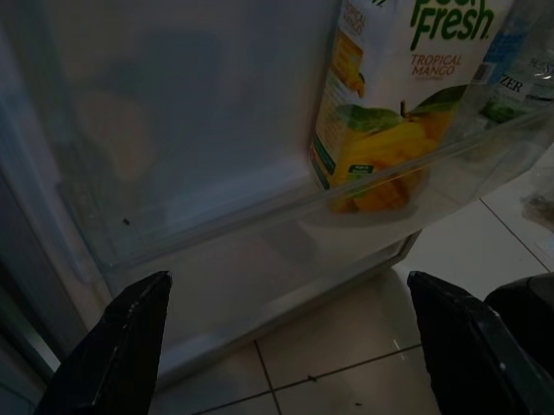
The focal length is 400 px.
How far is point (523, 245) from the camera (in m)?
0.80
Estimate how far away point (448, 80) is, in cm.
22.8
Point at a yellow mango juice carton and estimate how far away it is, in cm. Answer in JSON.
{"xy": [406, 58], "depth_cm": 21.2}
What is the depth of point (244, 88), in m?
0.25
